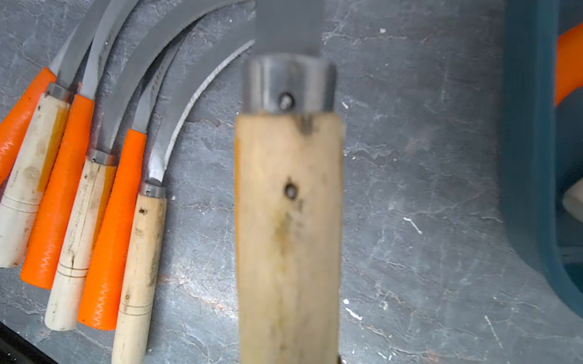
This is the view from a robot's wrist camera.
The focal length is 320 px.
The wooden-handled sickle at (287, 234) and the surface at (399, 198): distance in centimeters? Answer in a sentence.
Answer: Between the wooden-handled sickle at (287, 234) and the surface at (399, 198), the distance is 18.6cm.
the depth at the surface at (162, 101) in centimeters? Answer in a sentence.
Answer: The estimated depth of the surface at (162, 101) from the camera is 25.1cm.
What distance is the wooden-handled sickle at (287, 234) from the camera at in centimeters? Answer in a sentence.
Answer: From where the picture was taken, the wooden-handled sickle at (287, 234) is about 5.6cm away.
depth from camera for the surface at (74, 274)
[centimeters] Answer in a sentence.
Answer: The surface at (74, 274) appears at a camera distance of 23.6cm.
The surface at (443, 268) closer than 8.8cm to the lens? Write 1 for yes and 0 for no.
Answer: 0
